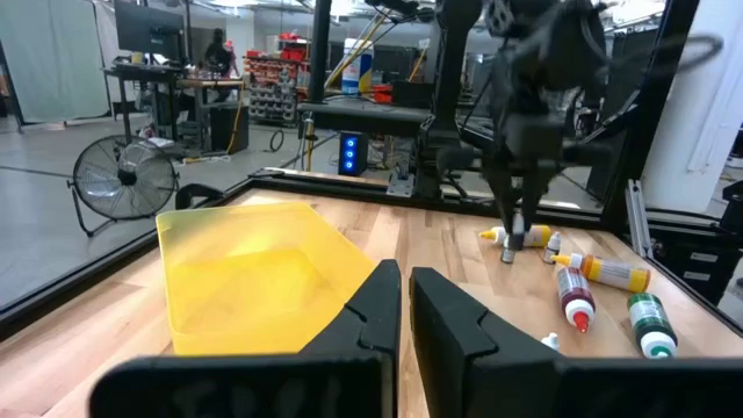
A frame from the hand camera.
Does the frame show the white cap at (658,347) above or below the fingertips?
below
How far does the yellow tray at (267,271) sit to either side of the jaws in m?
left by 0.15 meters
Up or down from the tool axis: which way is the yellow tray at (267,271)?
down
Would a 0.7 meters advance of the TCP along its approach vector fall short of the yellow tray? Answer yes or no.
no
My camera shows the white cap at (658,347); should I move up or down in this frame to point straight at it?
down
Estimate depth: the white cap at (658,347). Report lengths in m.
0.38 meters
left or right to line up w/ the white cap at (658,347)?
right
